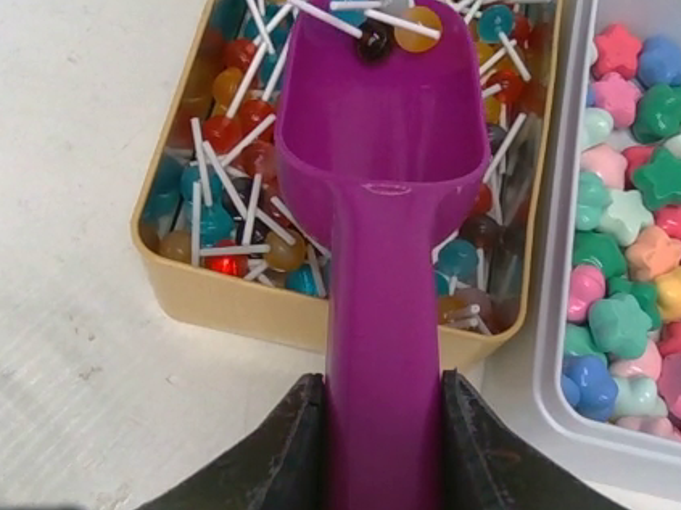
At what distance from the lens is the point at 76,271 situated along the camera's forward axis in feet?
0.783

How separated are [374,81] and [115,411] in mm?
129

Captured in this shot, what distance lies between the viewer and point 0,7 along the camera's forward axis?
27.7 centimetres

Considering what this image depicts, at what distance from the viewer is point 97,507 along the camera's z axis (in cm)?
20.9

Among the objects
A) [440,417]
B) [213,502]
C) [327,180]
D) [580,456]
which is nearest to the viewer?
[213,502]

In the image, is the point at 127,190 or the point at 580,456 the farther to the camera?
the point at 127,190

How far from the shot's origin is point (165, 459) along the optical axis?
0.713 ft

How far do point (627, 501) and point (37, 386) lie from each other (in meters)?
0.198

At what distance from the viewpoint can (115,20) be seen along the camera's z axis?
0.922ft

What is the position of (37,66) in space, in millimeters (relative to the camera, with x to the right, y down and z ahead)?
(-110, -68, 269)

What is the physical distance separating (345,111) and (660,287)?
0.132 m

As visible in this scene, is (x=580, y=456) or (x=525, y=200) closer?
(x=580, y=456)

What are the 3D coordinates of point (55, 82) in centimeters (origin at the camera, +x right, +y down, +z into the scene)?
(-10.3, -6.2, 26.7)

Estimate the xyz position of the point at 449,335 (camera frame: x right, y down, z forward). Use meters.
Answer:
(0.031, 0.023, 0.192)

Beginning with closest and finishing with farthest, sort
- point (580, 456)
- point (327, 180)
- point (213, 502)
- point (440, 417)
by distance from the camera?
point (213, 502)
point (440, 417)
point (327, 180)
point (580, 456)

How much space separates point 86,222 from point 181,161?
0.047m

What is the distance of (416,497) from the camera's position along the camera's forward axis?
11.3 cm

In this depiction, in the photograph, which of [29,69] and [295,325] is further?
[29,69]

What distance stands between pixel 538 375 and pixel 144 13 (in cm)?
20.6

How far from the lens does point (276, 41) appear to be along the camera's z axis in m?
0.251

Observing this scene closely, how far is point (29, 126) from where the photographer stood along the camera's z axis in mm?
258

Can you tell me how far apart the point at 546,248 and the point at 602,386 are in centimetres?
5.0

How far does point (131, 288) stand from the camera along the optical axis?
0.782 feet
